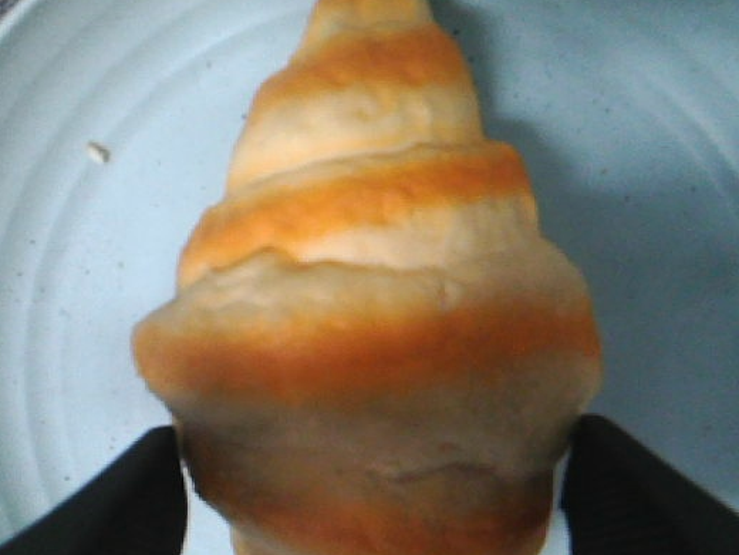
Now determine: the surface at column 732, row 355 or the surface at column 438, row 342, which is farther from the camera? surface at column 732, row 355
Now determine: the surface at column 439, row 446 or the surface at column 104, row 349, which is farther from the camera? surface at column 104, row 349
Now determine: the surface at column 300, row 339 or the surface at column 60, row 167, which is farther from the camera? surface at column 60, row 167
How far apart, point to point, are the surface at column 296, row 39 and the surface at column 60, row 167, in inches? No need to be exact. 2
